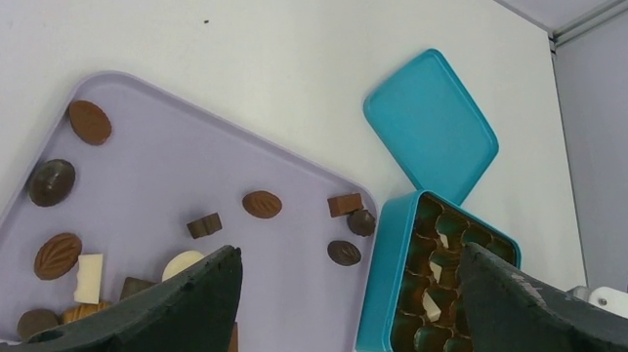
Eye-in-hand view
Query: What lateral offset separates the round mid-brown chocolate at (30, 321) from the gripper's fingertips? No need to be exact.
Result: I need to move sideways to line up with the round mid-brown chocolate at (30, 321), and the move is 217 mm to the left.
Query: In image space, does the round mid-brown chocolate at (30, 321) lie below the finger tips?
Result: Yes.
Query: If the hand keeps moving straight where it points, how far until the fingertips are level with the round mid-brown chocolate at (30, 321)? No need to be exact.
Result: Moving straight along its axis, the tool tip reaches the level of the round mid-brown chocolate at (30, 321) after 37 mm.
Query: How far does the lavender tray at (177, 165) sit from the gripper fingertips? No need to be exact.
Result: The gap between the jaw tips and the lavender tray is about 272 mm.
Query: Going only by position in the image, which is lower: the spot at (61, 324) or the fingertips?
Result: The spot at (61, 324) is lower in the image.
